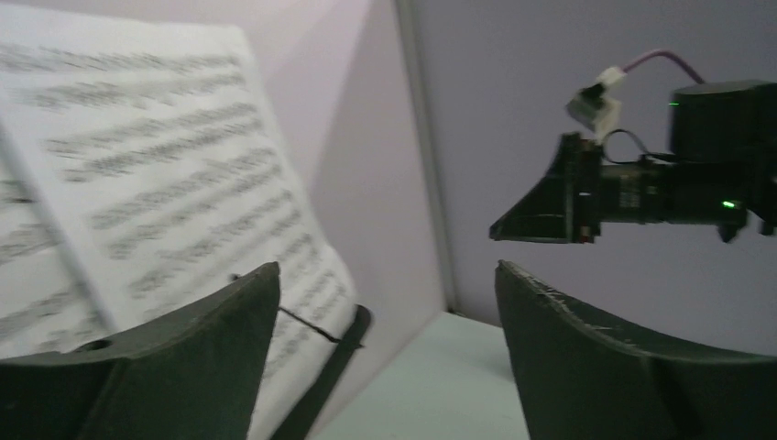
Is the gripper going to be short of the pages at pixel (x=136, y=182) even after moving 0.11 m in the direction it points? (yes/no)
=> no
Which side of the fingers is the pages at pixel (x=136, y=182) on, and how far over (m)? Round it.
=> 0.15 to the left
